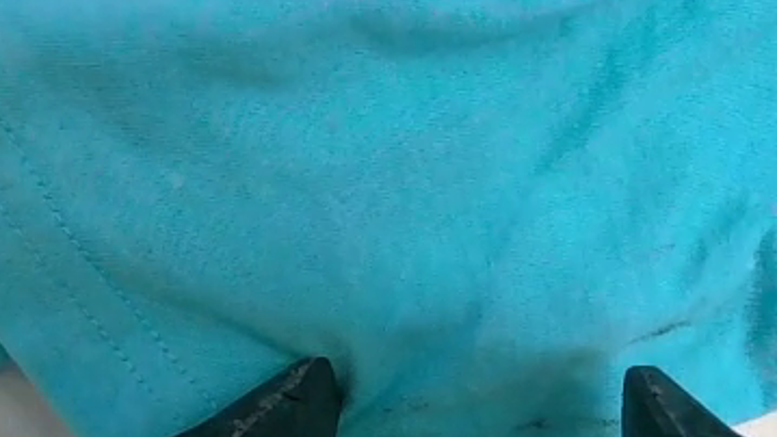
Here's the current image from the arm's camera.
(1) How far are the fingers' ends from the teal cloth at (492, 85)?
Solution: I estimate 0.051 metres.
